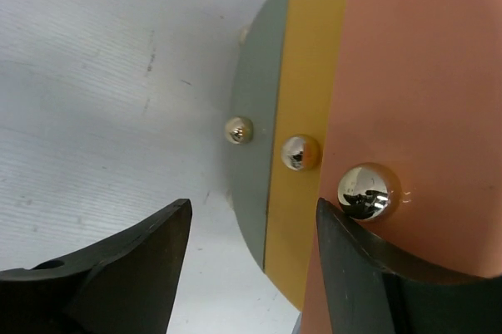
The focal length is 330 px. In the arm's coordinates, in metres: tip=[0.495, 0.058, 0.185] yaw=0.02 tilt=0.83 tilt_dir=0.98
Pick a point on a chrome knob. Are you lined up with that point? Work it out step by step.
Chrome knob: pixel (239, 127)
Going straight down, the gripper lands at: (161, 150)
Offset right in the image ~ 0.044 m
Offset up in the image ~ 0.023 m
Image right, in the arm's axes = (cos(yaw), sin(yaw)) = (cos(0.02), sin(0.02)) = (1.000, 0.020)
Image up, in the arm's axes = (-sin(yaw), cos(yaw)) = (-0.020, 1.000)
Move = offset right * image right + offset up * image up = 0.044 * (1.000, 0.020) + 0.023 * (-0.020, 1.000) = (0.044, 0.024) m
New position = tip + move = (0.495, 0.058) + (0.044, 0.024) = (0.539, 0.082) m
Distance to move = sqrt(0.044**2 + 0.024**2) = 0.050 m
Lined up (within 0.02 m)? 0.050 >= 0.02, so no
